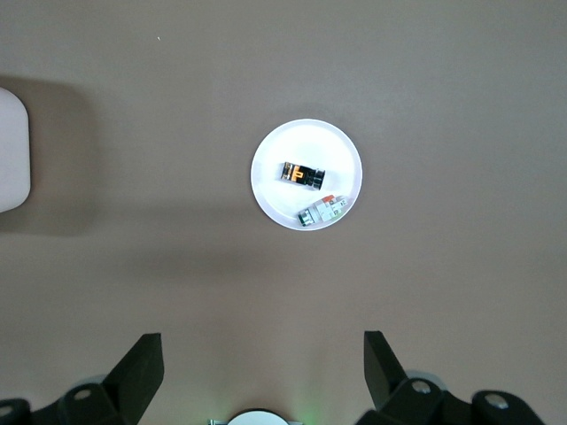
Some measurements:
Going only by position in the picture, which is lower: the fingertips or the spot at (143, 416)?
the spot at (143, 416)
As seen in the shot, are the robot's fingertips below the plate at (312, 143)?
yes
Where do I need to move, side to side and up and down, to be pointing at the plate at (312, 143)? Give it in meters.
0.059 right and 0.128 up
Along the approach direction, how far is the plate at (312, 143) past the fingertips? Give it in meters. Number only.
0.422
